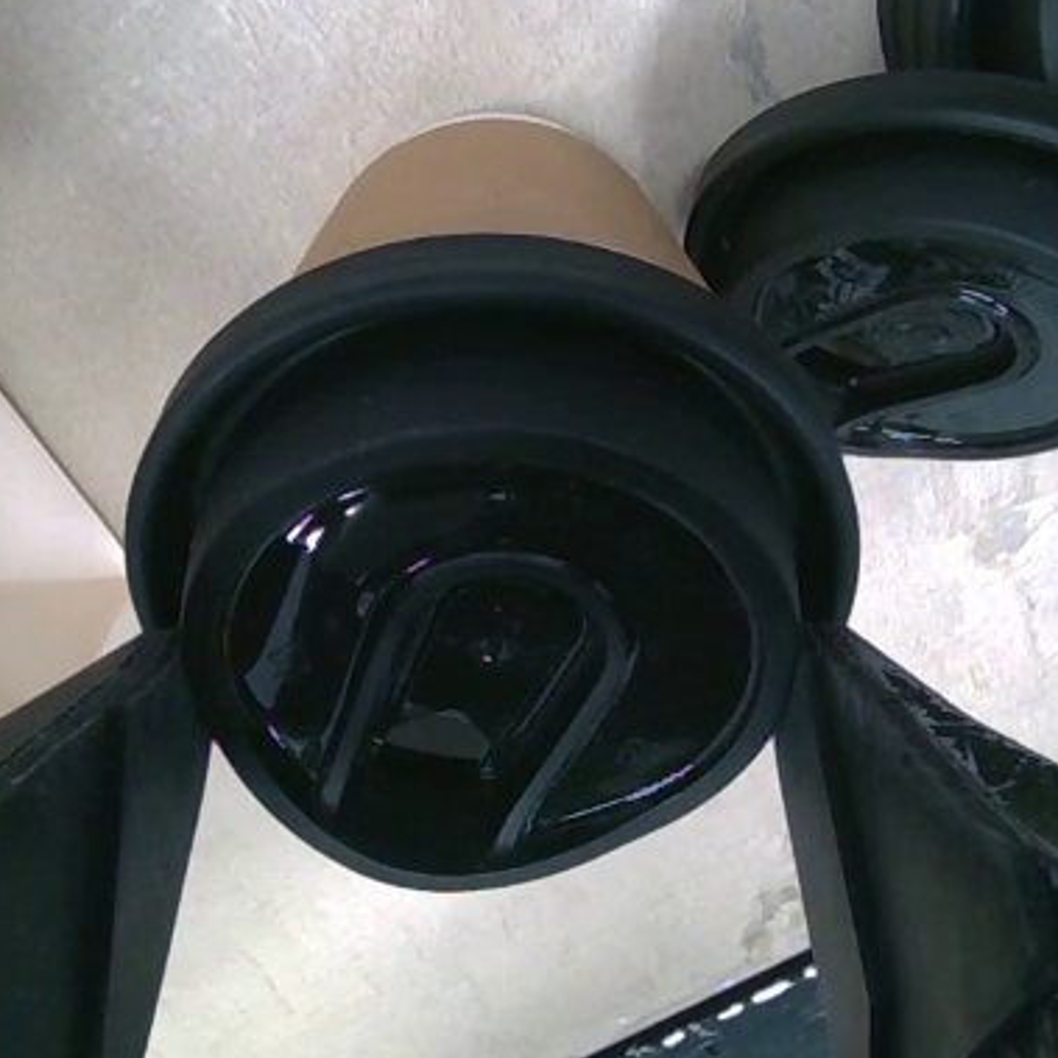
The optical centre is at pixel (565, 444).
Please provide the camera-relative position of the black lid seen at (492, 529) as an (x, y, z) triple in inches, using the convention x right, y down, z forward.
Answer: -0.3, 0.4, 5.0
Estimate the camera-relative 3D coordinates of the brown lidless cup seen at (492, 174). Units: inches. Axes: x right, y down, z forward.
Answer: -0.4, -1.6, 7.0
